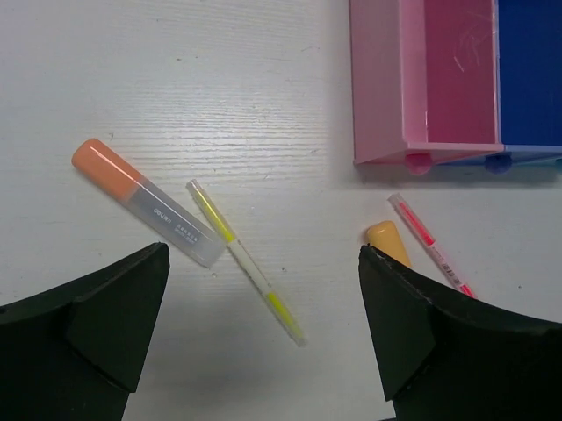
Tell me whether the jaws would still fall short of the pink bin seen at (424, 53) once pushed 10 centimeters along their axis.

yes

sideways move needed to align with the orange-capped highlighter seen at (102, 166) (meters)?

0.111 meters left

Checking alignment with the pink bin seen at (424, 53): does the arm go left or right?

right

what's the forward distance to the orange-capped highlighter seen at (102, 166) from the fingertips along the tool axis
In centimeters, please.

8.8 centimeters

